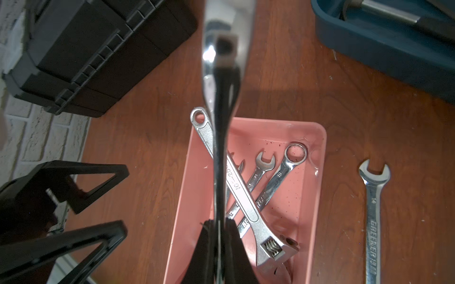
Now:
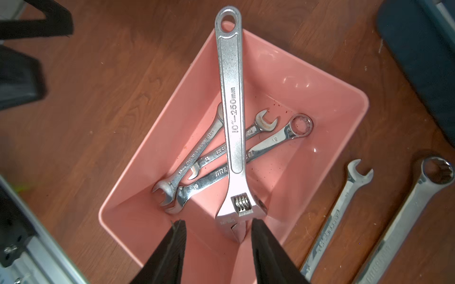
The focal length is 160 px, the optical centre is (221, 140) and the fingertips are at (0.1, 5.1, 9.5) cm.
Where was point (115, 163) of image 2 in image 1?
[165, 242]
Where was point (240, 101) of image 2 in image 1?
[231, 164]
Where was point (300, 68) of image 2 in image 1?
[266, 123]
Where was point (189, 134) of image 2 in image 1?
[210, 198]
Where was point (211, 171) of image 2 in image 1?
[238, 222]
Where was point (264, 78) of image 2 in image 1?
[246, 130]
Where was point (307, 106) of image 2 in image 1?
[294, 135]
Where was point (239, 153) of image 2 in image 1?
[250, 204]
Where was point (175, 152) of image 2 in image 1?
[205, 217]
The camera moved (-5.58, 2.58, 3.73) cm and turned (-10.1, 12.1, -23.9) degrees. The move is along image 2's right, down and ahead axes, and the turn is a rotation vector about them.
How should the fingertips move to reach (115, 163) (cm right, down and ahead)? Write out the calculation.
Same point in image 1: (165, 242)
Lens distortion: small, but non-square pixels can throw off triangulation
Depth by eye ≈ 26.5 cm
Right of the camera ≈ -17.7 cm
Down from the camera ≈ 3.6 cm
From the fingertips = (right, down, depth) − fingertips = (-17.7, 3.6, 26.5) − (0.1, 5.1, 9.5) = (-17.8, -1.5, 17.0) cm
Between the fingers? no
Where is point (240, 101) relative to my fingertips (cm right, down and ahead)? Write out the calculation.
Same point in image 1: (231, 164)
Lens distortion: small
With the camera's turn undone = (231, 164) rotated by (10.1, -12.1, 23.9) degrees = (193, 131)
Parallax in x = 193 − 240 = -47 px
Pixels from centre = 193 − 221 = -28 px
Depth = (focal length × move right − pixels from centre × move ahead) ÷ parallax = (160 × (-5.58) − (-28) × 3.73) ÷ (-47) = (-892.8 − (-104.44)) ÷ (-47) = -788.36 ÷ (-47) = 16.8 cm
Right of the camera ≈ 2.0 cm
Down from the camera ≈ -3.8 cm
From the fingertips = (right, down, depth) − fingertips = (2.0, -3.8, 16.8) − (0.1, 5.1, 9.5) = (1.9, -8.9, 7.3) cm
Between the fingers? no
